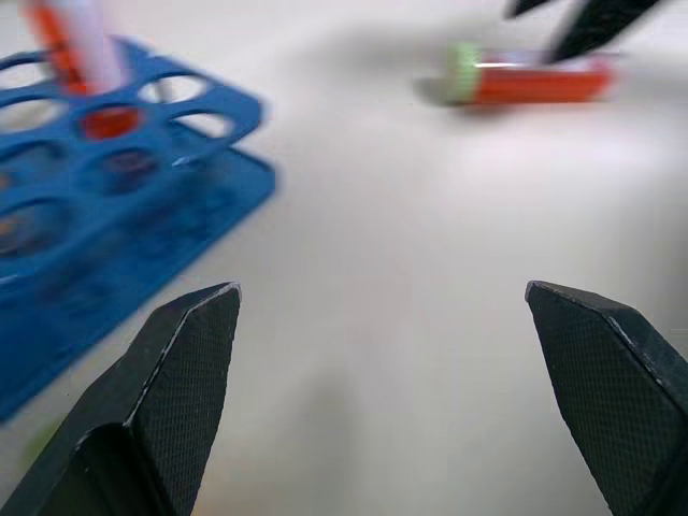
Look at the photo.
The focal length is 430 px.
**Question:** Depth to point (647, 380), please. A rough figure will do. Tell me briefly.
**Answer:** Point (647, 380) lies at roughly 6 centimeters from the camera.

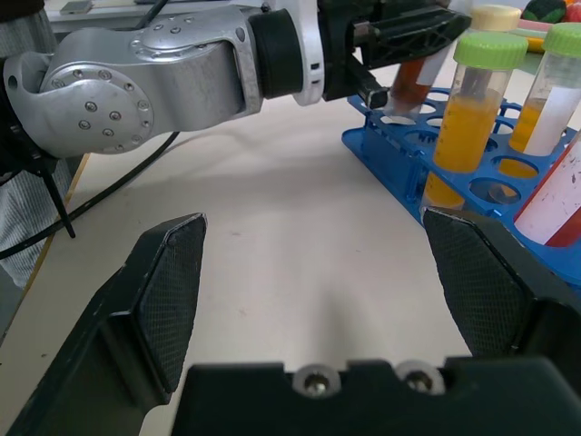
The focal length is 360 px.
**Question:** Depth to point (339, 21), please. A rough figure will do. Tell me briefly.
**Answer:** Point (339, 21) lies at roughly 18 centimeters from the camera.

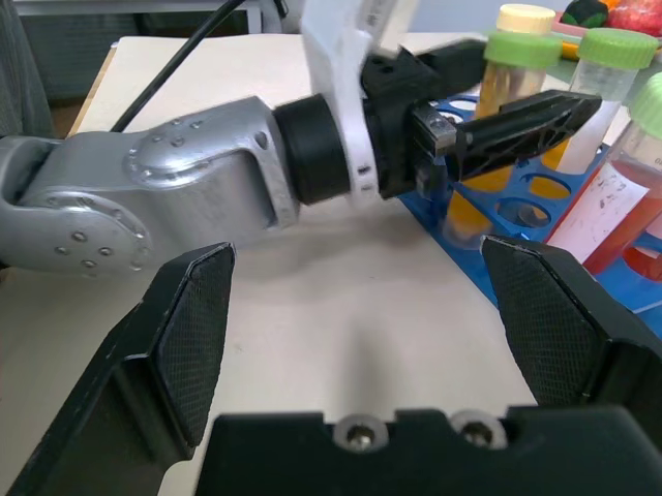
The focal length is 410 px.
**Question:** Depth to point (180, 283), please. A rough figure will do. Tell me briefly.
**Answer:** Point (180, 283) lies at roughly 8 centimeters from the camera.

